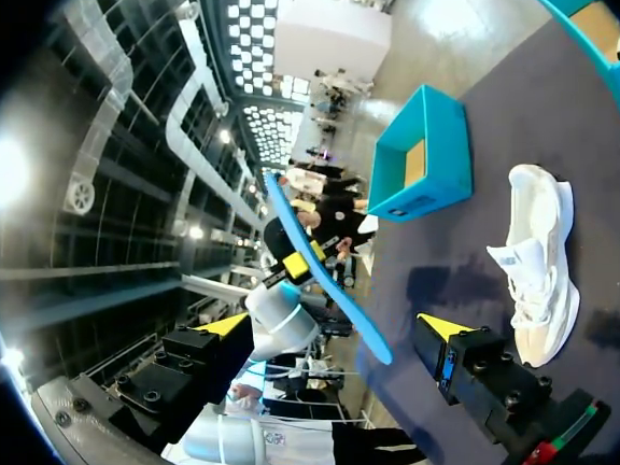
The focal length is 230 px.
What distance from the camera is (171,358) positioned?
0.068m

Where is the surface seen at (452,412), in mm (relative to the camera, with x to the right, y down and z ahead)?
(285, 383, 289)

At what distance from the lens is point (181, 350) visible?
0.071 metres

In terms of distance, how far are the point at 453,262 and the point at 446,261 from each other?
2.9 centimetres

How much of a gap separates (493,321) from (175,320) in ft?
25.482

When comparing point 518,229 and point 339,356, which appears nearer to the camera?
point 518,229

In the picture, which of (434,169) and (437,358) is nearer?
(437,358)

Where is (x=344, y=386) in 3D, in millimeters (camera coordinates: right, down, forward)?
(470, 2357, 2849)

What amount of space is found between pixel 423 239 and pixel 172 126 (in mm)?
5946

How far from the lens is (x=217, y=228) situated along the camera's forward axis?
759.2 cm

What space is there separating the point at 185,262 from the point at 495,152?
24.484 ft

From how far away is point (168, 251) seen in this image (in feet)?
18.263

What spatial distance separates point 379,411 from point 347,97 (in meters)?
7.821

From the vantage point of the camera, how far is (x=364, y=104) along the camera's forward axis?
214.46 inches

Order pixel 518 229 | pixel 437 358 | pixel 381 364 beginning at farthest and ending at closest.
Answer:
pixel 381 364, pixel 518 229, pixel 437 358

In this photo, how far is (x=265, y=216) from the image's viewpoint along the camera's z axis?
24.519 feet

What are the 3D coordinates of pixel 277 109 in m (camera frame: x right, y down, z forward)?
(-1.203, -4.158, 6.841)

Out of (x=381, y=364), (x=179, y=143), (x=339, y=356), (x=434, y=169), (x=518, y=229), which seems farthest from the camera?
(x=179, y=143)

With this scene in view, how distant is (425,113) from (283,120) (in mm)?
7573

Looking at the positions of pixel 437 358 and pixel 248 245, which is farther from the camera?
pixel 248 245

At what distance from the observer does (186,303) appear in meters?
6.374

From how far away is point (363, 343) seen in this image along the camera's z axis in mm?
877

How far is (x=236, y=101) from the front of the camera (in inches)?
265.41
